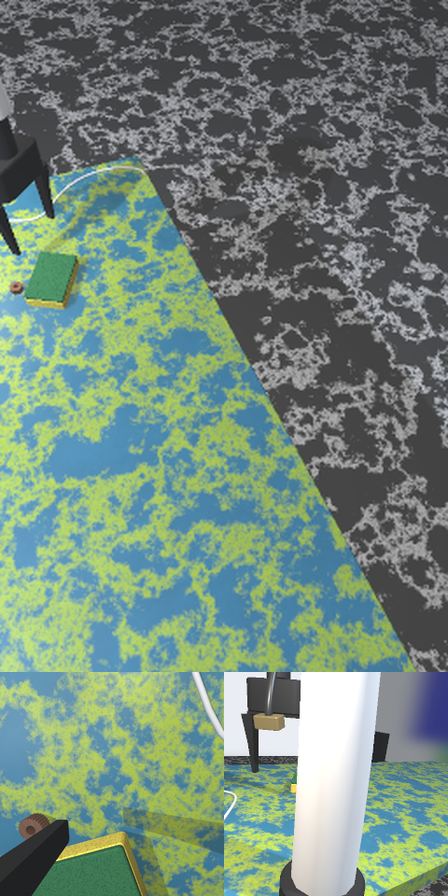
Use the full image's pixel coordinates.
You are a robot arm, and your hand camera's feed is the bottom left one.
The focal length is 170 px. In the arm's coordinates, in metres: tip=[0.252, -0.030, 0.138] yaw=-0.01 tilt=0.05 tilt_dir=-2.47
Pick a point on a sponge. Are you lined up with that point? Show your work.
Sponge: at (94, 871)
Spot straight below the gripper: (146, 807)
Error right in the image ≈ -0.042 m
Error up in the image ≈ -0.045 m
Image right, in the arm's axes = (cos(yaw), sin(yaw)) = (cos(-0.01), sin(-0.01)) = (1.000, -0.010)
Image up, in the arm's axes = (-sin(yaw), cos(yaw)) = (0.010, 1.000)
Move = error right × image right + error up × image up = -0.042 × (1.000, -0.010) + (-0.045) × (0.010, 1.000) = (-0.042, -0.045) m
New position = tip + move = (0.252, -0.030) + (-0.042, -0.045) = (0.210, -0.075) m
Length of the move = √((-0.042)² + (-0.045)²) = 0.062 m
Lined up (within 0.02 m)? 0.062 ≥ 0.02, so no
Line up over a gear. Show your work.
Gear: at (34, 821)
Spot straight below the gripper: (146, 807)
Error right in the image ≈ -0.099 m
Error up in the image ≈ -0.010 m
Image right, in the arm's axes = (cos(yaw), sin(yaw)) = (cos(-0.01), sin(-0.01)) = (1.000, -0.010)
Image up, in the arm's axes = (-sin(yaw), cos(yaw)) = (0.010, 1.000)
Move = error right × image right + error up × image up = -0.099 × (1.000, -0.010) + (-0.010) × (0.010, 1.000) = (-0.099, -0.009) m
New position = tip + move = (0.252, -0.030) + (-0.099, -0.009) = (0.153, -0.039) m
Length of the move = √((-0.099)² + (-0.009)²) = 0.099 m
Lined up before the move (within 0.02 m)? 0.099 ≥ 0.02, so no
